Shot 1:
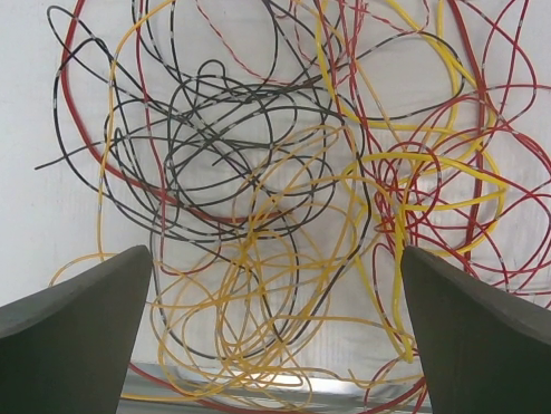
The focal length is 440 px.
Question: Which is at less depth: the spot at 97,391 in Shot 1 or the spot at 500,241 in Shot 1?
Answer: the spot at 97,391 in Shot 1

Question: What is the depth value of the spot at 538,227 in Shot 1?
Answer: 26.7 cm

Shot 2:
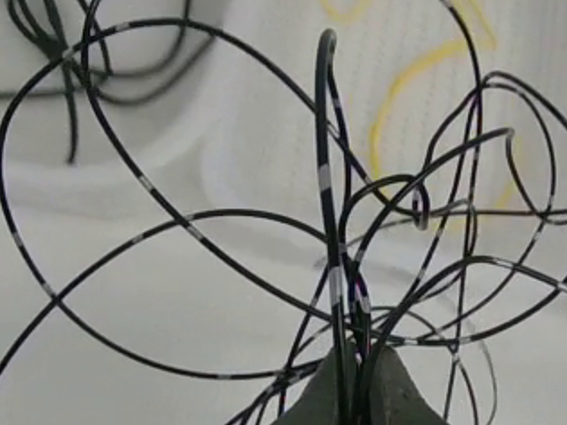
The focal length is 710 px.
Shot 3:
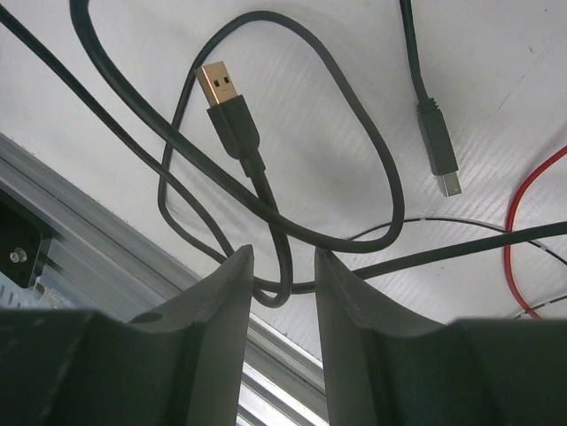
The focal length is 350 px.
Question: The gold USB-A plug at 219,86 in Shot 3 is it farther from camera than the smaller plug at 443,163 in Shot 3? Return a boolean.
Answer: false

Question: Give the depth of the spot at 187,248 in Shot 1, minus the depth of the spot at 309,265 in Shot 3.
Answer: 6.0 cm

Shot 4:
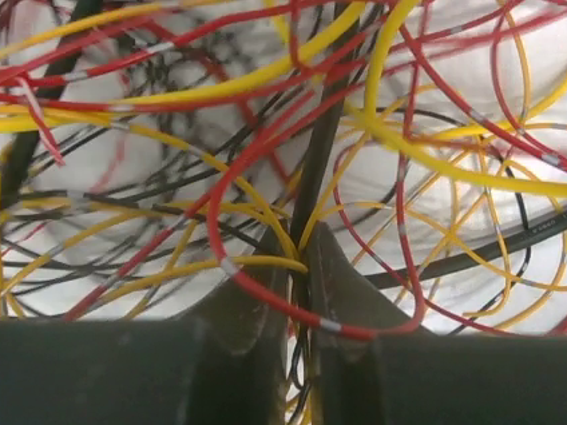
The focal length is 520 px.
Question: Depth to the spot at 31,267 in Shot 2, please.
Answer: 52.1 cm

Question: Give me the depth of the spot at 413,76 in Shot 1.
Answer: 27.8 cm

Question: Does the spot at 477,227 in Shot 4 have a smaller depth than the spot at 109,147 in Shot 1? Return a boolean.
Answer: true

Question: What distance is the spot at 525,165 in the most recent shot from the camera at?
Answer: 17.3 cm

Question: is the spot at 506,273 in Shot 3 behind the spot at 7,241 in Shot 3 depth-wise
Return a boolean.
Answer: false

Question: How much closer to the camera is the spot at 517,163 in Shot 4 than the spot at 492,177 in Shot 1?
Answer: 8.4 cm

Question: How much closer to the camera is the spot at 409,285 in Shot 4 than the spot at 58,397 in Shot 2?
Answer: 30.3 cm

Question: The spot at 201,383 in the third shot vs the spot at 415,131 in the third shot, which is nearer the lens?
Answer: the spot at 201,383 in the third shot

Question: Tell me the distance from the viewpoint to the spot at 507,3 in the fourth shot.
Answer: 15.7 cm

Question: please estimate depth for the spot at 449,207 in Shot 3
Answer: 20.6 cm

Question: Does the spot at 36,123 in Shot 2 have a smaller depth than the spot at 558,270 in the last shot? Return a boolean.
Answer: false

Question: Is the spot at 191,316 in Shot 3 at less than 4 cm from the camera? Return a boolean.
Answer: false

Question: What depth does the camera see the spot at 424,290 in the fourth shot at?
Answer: 19.3 cm

